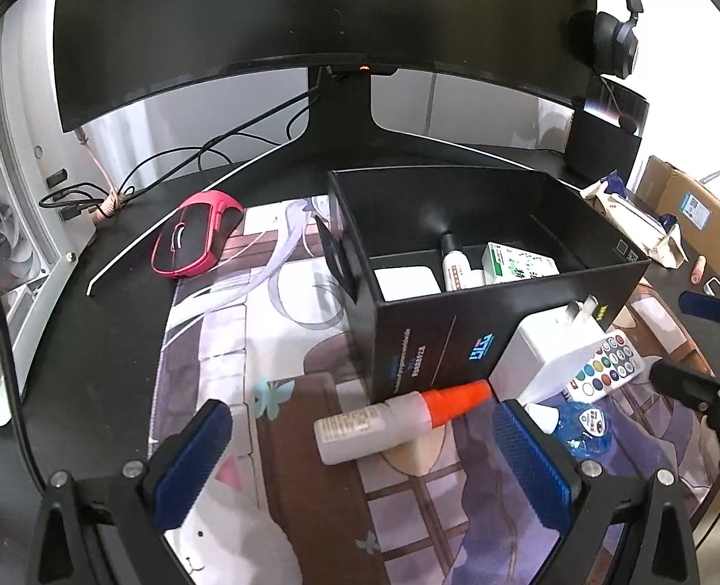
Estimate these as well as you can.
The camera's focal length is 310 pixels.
i need the depth for pixel (456, 295)
Answer in a sentence.
It's 0.103 m away.

Estimate the camera's range to pixel (514, 356). Answer in a sentence.
The camera is 0.128 m from pixel (514, 356).

Give me the range from the camera to pixel (135, 355). Tell me briefly.
0.168 m, roughly.

Which is nearer in depth, pixel (534, 365) or pixel (553, 509)? Answer in a sentence.
Pixel (553, 509) is closer to the camera.

How far does pixel (323, 496) lie from the point of view of this shot? Tell me briefly.
Depth: 0.115 m.

How far is pixel (262, 543) from me, looking through this camera? Tell me briefly.
Close to 0.097 m.

What is the direct line distance between pixel (262, 543) and pixel (514, 356)? Tell me briefly.
Approximately 0.142 m.

